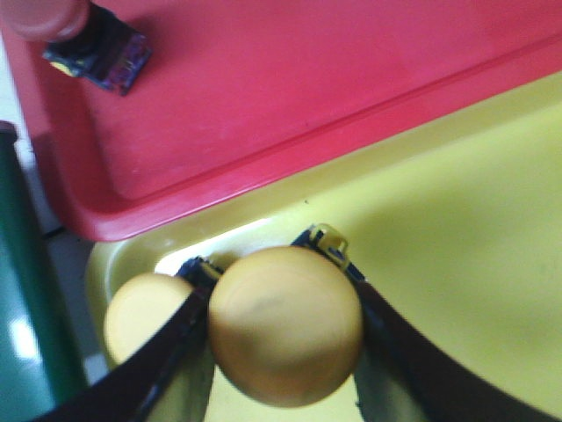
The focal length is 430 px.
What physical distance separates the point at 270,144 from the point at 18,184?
124 millimetres

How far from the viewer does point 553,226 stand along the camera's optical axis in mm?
226

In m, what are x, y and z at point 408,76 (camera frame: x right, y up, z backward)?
(0.072, 0.069, -0.240)

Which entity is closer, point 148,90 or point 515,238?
point 515,238

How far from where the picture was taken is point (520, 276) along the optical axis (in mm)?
225

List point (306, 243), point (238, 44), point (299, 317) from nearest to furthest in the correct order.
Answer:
point (299, 317) → point (306, 243) → point (238, 44)

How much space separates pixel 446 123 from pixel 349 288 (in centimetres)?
14.3

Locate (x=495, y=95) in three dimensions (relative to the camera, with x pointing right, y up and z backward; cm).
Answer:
(10.3, 5.0, -20.7)

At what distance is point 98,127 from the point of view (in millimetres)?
256

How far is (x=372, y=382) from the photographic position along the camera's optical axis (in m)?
0.091

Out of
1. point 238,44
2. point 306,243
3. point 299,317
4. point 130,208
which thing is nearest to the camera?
point 299,317

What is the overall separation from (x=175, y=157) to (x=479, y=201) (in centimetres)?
16.9

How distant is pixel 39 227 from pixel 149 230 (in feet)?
0.158

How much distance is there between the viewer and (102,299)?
0.711 feet

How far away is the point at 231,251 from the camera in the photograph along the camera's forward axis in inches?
9.47

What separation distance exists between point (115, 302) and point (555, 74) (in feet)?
0.728

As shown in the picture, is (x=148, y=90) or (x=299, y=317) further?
(x=148, y=90)

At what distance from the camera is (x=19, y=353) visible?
0.177 meters

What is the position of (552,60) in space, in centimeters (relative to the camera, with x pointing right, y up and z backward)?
(13.0, 6.7, -20.7)

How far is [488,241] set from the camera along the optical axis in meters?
0.229

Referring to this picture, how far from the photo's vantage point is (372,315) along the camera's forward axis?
3.70 inches

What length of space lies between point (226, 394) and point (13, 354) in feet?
0.351

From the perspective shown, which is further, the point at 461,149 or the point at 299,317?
the point at 461,149
